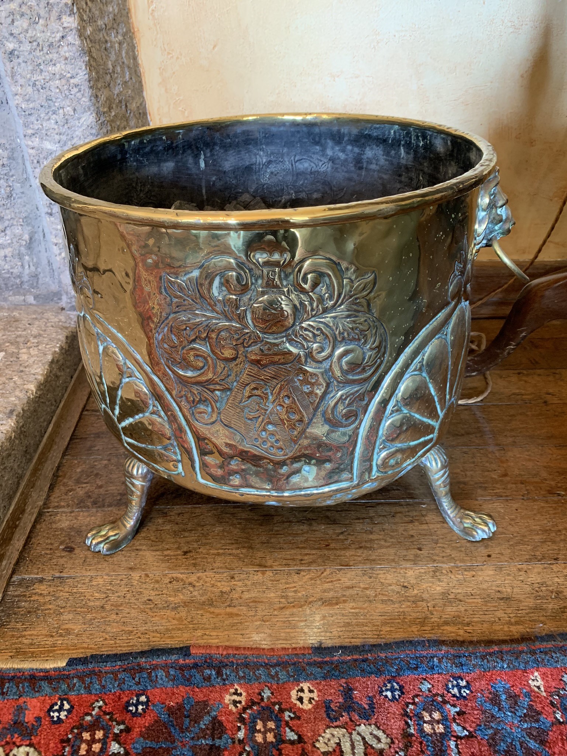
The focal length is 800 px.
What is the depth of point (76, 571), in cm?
98.0
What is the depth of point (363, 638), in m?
0.880
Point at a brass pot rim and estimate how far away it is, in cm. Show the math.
Location: (270, 215)
Edges: (51, 196), (493, 169)
Size in the image = √((493 - 51)² + (196 - 169)²) = 443 px
Actual size ≈ 38.7 cm
Distance = focal length × actual size / size in the image = 800 × 38.7 / 443 = 69.9 cm
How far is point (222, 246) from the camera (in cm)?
70.6
